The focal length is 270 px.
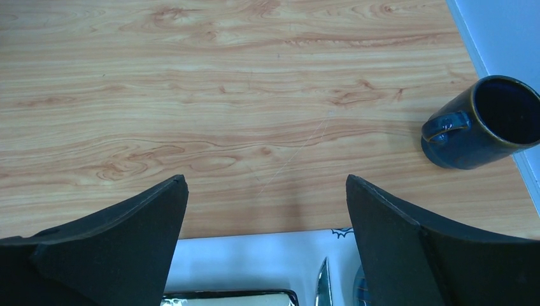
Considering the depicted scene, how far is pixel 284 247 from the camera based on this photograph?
238 millimetres

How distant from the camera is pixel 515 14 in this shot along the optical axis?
0.335 m

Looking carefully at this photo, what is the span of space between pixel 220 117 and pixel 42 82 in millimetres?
191

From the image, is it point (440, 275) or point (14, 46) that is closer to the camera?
point (440, 275)

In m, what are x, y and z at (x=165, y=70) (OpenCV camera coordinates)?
(-0.112, -0.088, 0.298)

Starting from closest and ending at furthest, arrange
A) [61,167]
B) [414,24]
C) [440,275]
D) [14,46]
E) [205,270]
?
[440,275], [205,270], [61,167], [14,46], [414,24]

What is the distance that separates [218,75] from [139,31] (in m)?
0.110

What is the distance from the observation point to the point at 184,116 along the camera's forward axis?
28.0cm

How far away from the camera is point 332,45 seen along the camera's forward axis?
0.324 metres

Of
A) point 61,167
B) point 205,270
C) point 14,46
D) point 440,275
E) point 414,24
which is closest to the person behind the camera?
point 440,275

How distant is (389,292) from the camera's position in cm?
10.1

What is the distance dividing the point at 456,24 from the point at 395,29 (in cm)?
9.7

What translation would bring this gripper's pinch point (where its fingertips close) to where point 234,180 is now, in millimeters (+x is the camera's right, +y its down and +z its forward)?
(-26, 10, 110)

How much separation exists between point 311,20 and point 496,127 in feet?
0.742

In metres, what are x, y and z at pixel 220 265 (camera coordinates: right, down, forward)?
(-0.039, 0.095, 0.228)

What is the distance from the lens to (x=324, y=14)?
34.1 cm

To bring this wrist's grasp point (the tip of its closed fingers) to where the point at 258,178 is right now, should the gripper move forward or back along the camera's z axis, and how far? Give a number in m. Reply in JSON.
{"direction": "forward", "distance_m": 0.113}

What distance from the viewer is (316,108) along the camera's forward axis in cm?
29.3

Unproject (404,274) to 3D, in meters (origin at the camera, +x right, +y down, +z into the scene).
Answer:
(0.045, 0.041, 0.090)

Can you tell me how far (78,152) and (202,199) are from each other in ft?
0.427

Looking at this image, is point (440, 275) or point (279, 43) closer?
point (440, 275)

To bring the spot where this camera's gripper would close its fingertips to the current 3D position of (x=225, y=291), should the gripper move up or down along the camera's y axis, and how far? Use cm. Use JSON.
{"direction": "down", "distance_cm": 8.8}

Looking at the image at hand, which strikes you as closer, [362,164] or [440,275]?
[440,275]

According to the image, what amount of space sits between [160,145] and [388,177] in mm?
227

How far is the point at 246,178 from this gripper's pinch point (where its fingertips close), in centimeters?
11.3

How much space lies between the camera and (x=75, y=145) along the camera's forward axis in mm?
262

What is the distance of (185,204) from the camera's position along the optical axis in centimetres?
15.1
